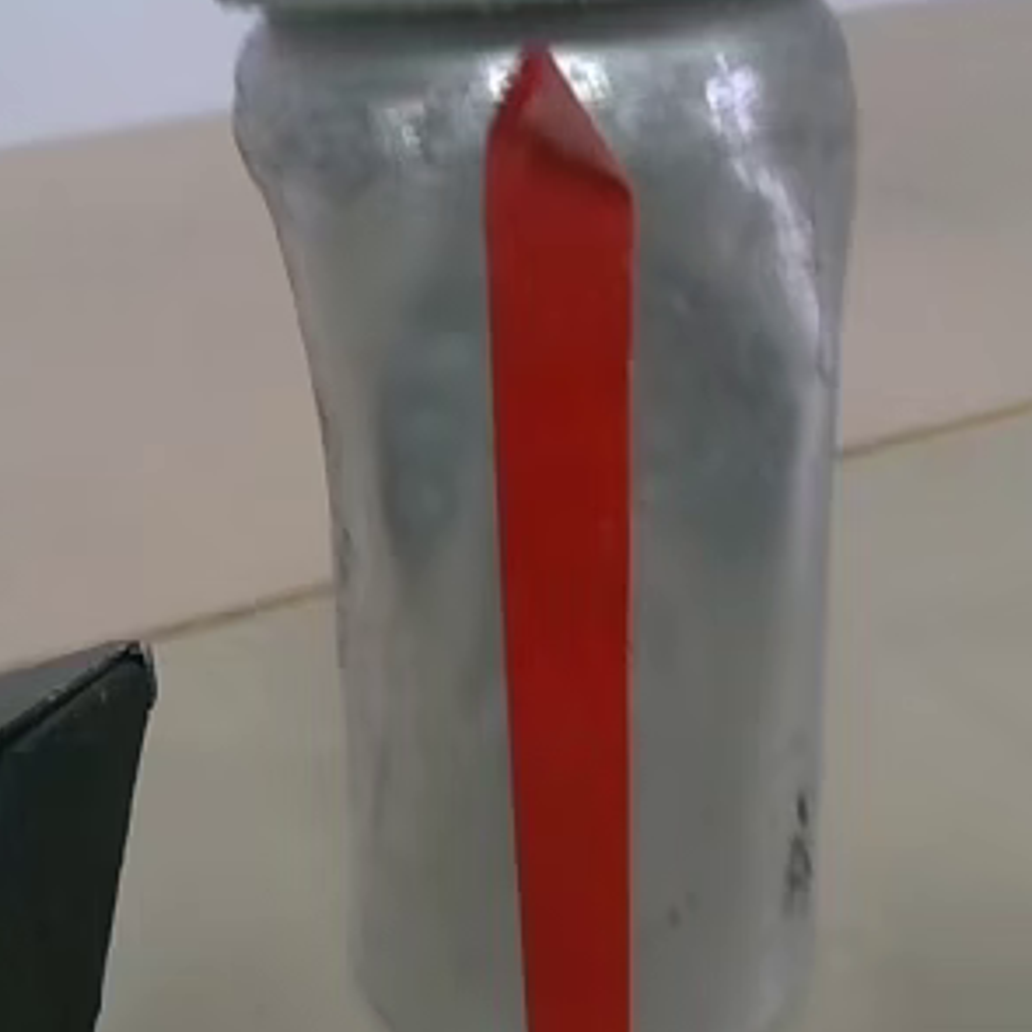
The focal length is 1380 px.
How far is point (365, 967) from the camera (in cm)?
15.8
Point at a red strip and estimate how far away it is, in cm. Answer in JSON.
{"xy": [561, 208], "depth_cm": 9.7}
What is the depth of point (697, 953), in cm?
14.0
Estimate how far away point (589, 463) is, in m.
0.11
